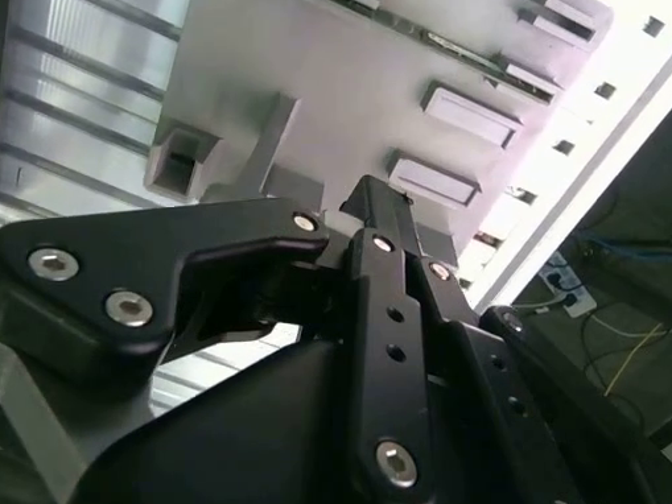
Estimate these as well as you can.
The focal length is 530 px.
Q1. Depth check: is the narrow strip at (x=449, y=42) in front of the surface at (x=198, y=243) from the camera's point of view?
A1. Nope.

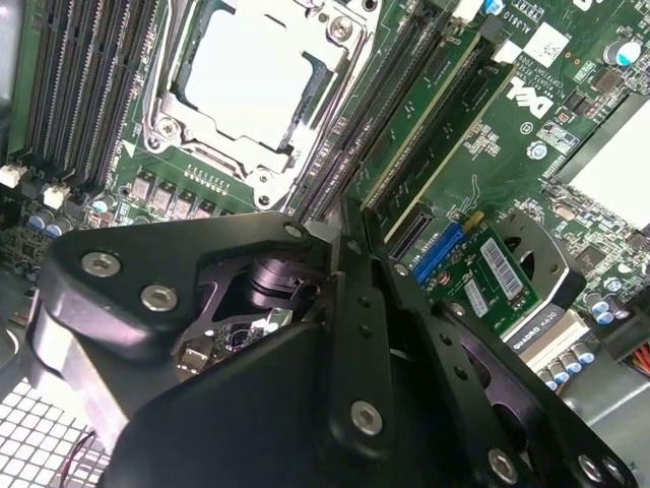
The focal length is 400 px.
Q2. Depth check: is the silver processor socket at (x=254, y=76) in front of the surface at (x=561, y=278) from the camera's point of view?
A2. Nope.

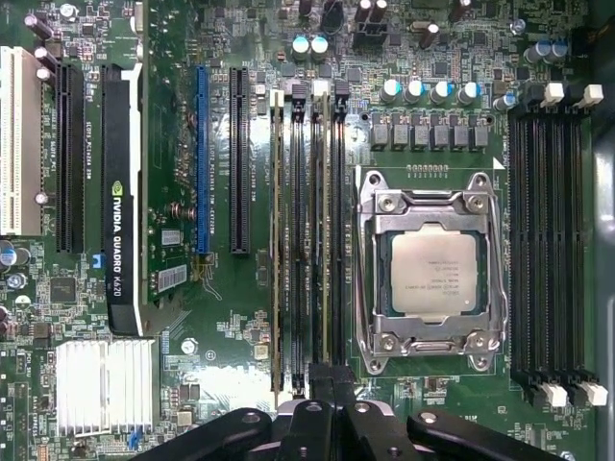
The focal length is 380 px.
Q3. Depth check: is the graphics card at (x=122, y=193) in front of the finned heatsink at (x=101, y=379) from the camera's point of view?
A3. Yep.

